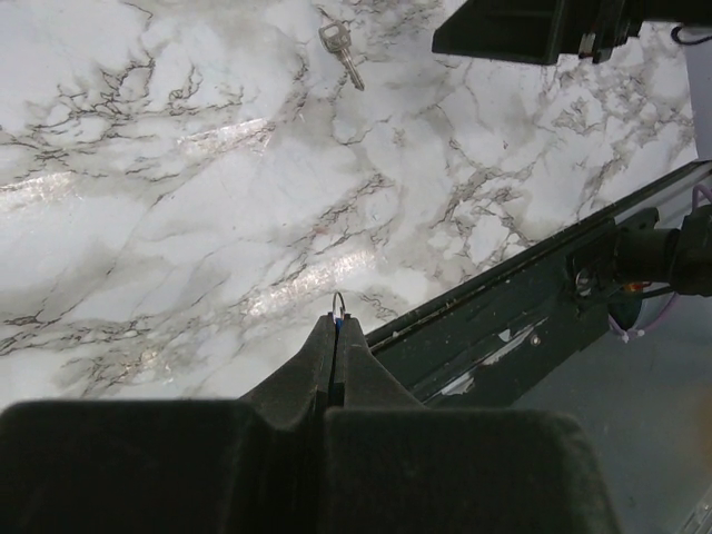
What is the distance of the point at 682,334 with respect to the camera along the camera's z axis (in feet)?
2.105

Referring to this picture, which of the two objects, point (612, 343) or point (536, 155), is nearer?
point (536, 155)

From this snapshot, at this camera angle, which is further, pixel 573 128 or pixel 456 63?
pixel 573 128

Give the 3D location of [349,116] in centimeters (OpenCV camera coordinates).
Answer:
(-0.7, -12.0, 33.6)

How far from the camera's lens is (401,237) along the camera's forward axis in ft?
1.203

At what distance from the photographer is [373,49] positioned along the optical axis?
0.344 m

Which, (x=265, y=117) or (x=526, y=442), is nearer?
(x=526, y=442)

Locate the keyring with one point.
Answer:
(338, 303)

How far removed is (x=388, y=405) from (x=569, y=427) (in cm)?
4.9

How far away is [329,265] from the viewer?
33.3 centimetres

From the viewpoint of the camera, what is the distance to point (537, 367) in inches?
18.36

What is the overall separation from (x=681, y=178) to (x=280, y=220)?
61.8 centimetres

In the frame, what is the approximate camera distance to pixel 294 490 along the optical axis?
0.058 metres

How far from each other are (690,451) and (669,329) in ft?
0.701

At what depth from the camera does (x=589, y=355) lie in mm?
516

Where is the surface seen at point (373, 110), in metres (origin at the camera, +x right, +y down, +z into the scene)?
(0.011, -0.129, 0.347)

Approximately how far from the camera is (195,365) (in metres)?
0.285

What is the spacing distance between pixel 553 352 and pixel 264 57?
16.10 inches
